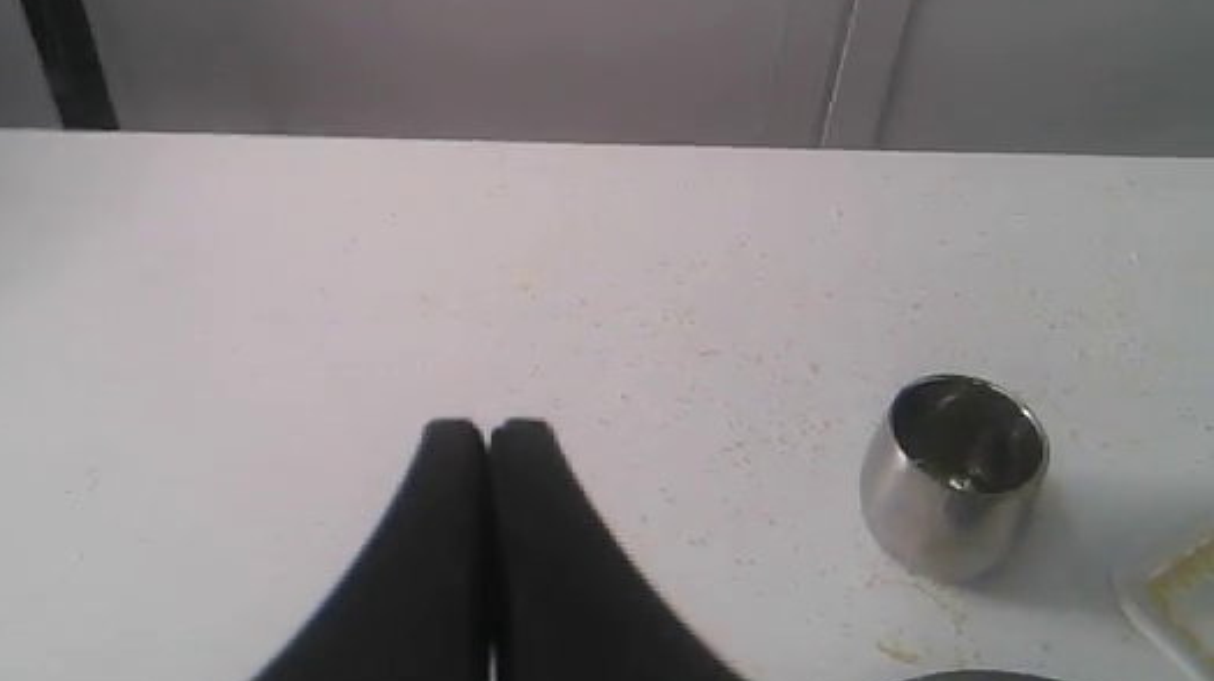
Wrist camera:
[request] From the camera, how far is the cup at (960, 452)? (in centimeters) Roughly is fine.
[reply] about 53 cm
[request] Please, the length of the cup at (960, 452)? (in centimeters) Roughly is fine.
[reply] about 9 cm
